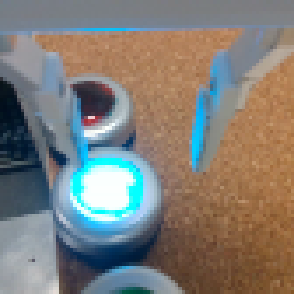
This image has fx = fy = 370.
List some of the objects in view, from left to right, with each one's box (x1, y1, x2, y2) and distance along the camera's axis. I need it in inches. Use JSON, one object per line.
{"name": "glowing blue button", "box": [70, 158, 144, 220], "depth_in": 8.4}
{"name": "red button", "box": [74, 80, 116, 126], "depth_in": 10.3}

